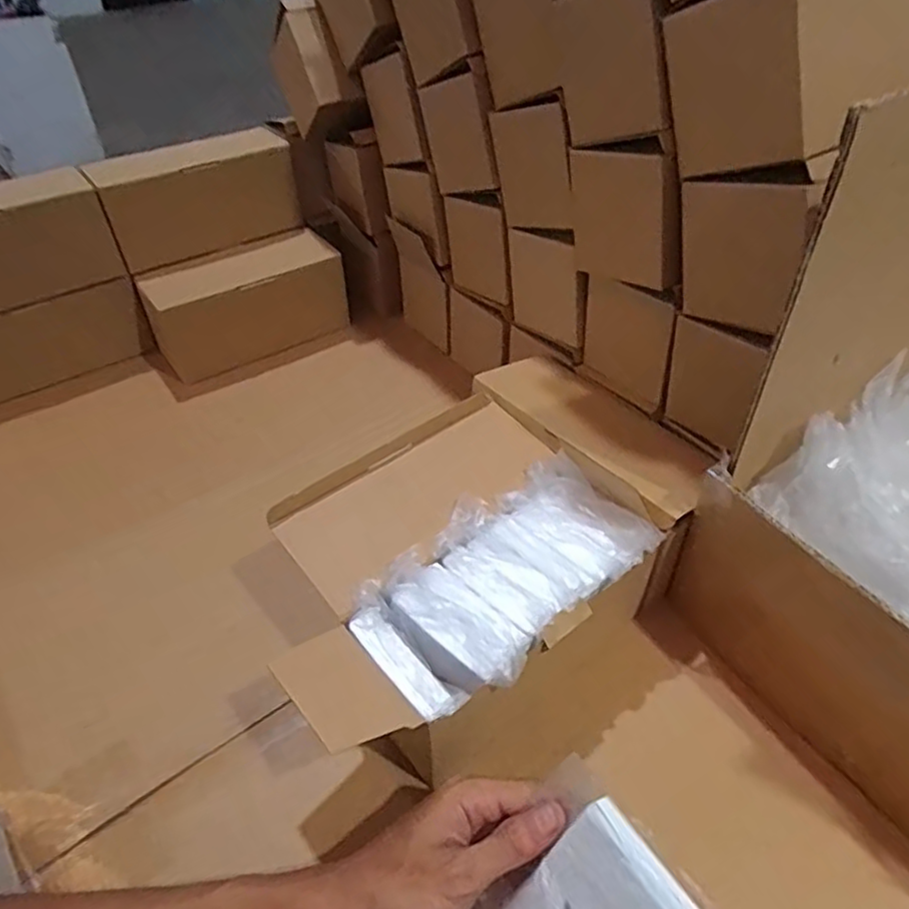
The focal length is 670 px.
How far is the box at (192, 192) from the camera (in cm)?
75.9
